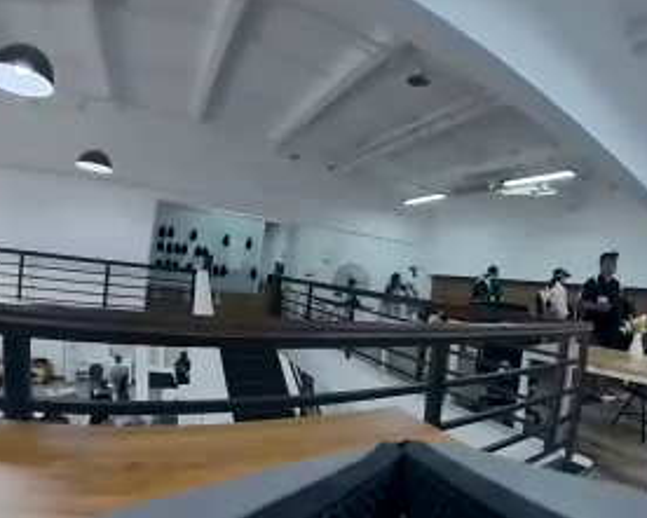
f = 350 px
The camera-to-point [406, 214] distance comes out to 7.77 meters.
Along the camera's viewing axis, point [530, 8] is 1.47 meters out.
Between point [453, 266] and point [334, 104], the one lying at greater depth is point [453, 266].
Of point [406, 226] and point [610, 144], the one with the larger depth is point [406, 226].
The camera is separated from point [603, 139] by 1.79 meters.
